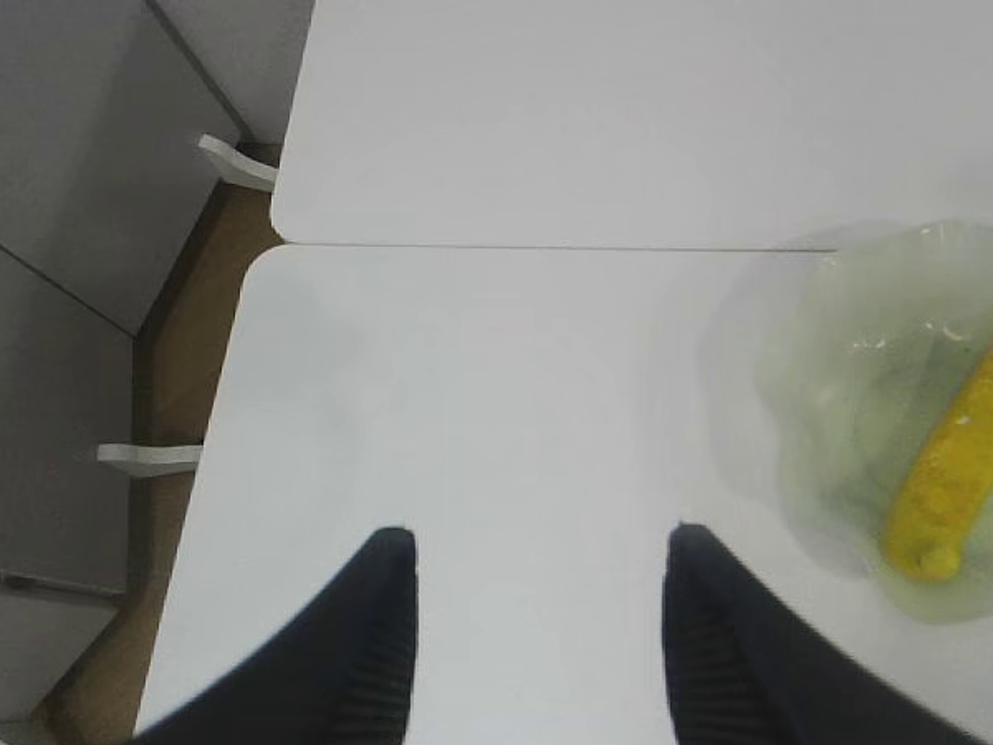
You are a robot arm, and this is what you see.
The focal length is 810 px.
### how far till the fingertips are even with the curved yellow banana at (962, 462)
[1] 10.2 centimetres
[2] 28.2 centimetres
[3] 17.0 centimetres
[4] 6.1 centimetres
2

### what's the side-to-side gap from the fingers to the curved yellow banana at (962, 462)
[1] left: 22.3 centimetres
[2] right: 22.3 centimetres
2

